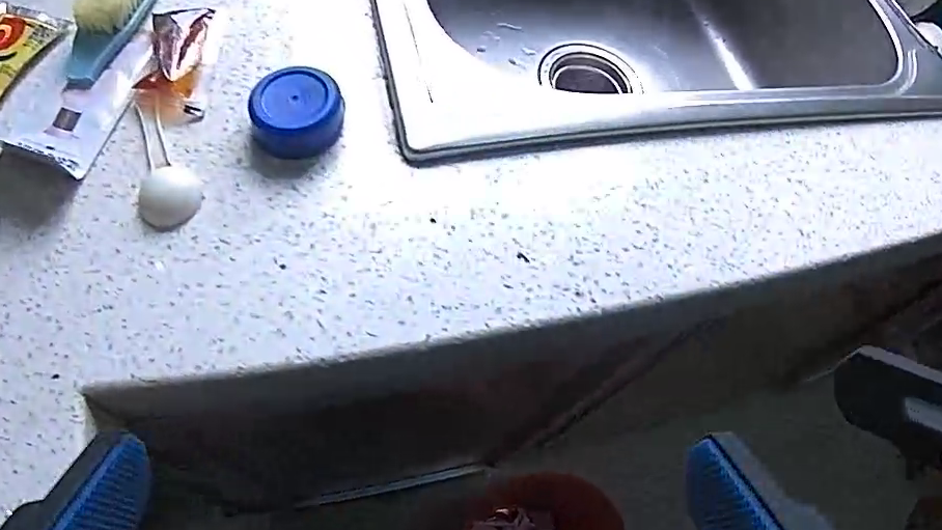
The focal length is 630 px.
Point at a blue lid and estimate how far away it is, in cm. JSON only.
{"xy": [295, 109], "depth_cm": 27.2}
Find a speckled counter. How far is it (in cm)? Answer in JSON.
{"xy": [8, 297], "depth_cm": 24.2}
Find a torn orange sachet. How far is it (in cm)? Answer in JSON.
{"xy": [181, 39], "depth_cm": 30.3}
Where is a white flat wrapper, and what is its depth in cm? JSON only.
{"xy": [70, 126], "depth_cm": 28.3}
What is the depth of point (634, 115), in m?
0.301
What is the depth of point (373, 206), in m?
0.272
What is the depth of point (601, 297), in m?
0.257
